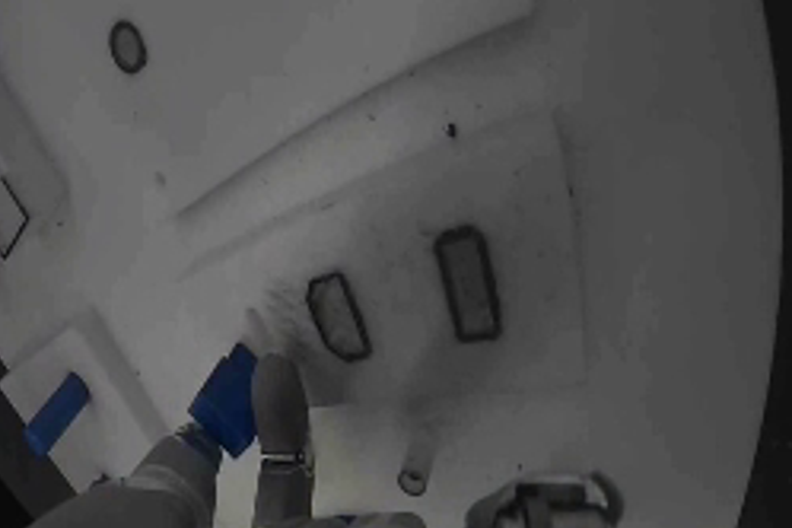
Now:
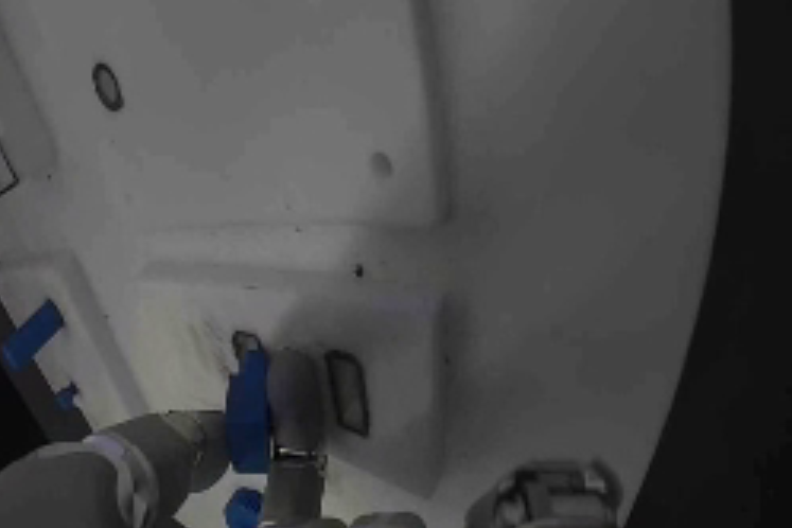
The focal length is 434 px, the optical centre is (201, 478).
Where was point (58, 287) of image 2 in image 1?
[80, 351]
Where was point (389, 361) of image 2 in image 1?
[514, 212]
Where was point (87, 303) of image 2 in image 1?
[114, 361]
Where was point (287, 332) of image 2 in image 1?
[380, 244]
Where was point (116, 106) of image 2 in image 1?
[138, 66]
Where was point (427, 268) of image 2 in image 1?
[526, 92]
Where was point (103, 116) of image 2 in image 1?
[124, 86]
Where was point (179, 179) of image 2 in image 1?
[223, 112]
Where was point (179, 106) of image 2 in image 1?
[216, 20]
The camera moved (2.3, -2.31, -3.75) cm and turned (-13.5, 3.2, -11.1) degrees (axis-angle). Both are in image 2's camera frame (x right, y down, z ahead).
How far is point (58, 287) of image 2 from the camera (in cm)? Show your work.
Same point in image 1: (80, 351)
Lens distortion: too large to triangulate
Estimated depth ≈ 21.9 cm
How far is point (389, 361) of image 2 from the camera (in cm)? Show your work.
Same point in image 1: (514, 212)
Lens distortion: too large to triangulate
Estimated depth ≈ 9.9 cm
